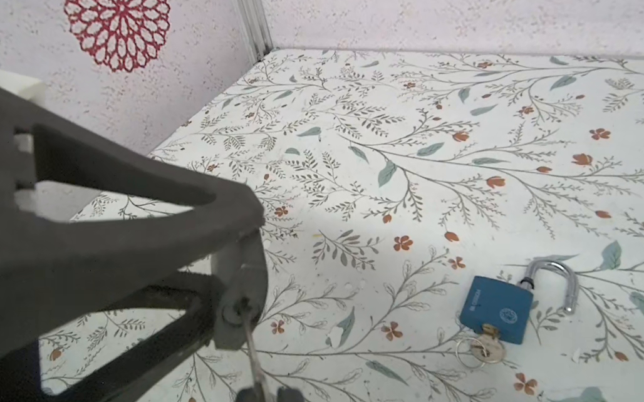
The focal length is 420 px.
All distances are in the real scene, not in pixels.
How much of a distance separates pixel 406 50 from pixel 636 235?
434 mm

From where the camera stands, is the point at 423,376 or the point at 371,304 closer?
the point at 423,376

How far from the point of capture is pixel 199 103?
0.735 m

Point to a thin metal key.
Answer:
(252, 352)

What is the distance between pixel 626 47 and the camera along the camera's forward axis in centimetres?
53.3

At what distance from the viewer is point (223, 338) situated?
4.95 inches

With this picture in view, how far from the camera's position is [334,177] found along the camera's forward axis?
455 mm

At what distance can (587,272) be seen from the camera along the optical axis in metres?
0.323

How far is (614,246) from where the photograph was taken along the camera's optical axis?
334mm

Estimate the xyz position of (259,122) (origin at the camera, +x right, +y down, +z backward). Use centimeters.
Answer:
(-9.0, -10.4, -57.5)

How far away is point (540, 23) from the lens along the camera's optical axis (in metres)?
0.566

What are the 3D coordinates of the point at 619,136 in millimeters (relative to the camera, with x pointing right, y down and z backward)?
(265, -57, -414)

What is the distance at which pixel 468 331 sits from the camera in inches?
12.09

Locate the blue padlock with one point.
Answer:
[495,300]

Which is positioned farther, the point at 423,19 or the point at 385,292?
the point at 423,19

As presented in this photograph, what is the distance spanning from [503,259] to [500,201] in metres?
0.060

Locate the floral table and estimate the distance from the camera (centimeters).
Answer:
(584,173), 39.0 centimeters

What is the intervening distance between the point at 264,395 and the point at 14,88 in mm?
136

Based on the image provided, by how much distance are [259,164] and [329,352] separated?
25.0cm

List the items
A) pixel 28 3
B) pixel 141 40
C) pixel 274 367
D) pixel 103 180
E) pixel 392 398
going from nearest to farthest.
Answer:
pixel 103 180, pixel 392 398, pixel 274 367, pixel 28 3, pixel 141 40
